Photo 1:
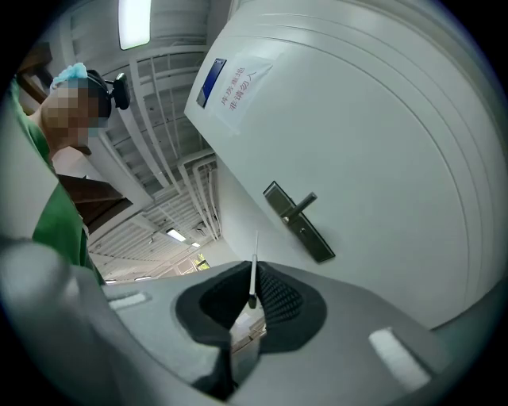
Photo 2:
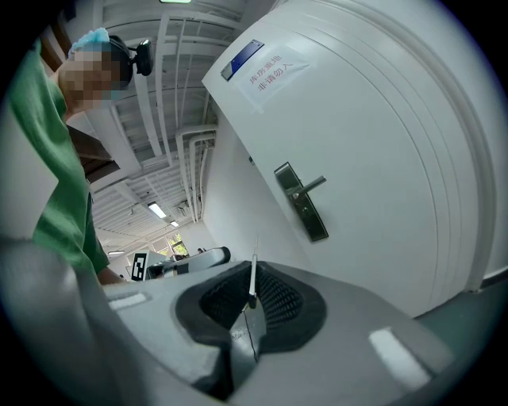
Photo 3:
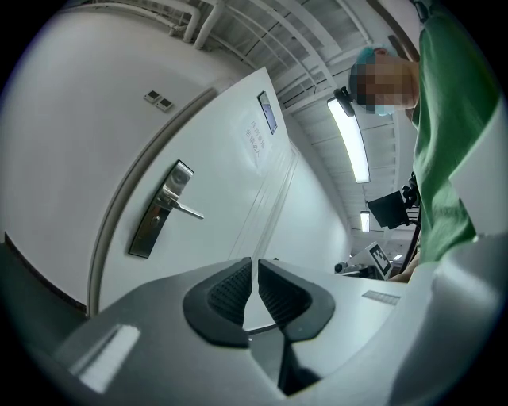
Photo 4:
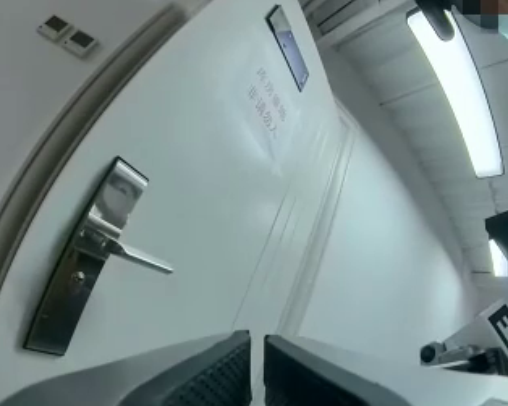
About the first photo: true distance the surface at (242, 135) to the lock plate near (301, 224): 0.40 m
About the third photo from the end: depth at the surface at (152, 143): 1.05 m
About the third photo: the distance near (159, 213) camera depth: 0.31 m
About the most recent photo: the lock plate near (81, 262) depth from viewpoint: 0.32 m
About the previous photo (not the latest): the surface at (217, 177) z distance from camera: 0.49 m
